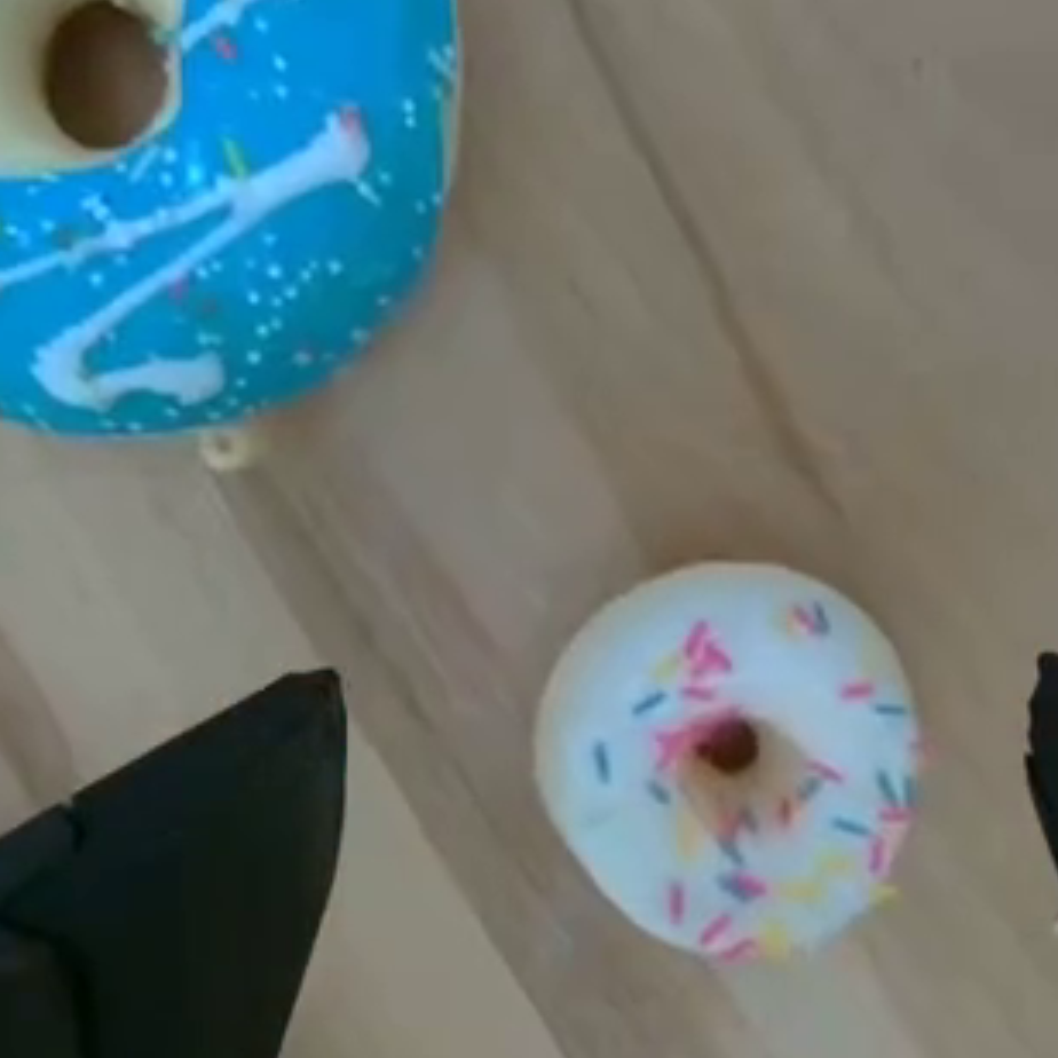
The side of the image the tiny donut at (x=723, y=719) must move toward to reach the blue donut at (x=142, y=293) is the left.
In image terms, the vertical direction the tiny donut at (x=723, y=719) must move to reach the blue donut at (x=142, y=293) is up.
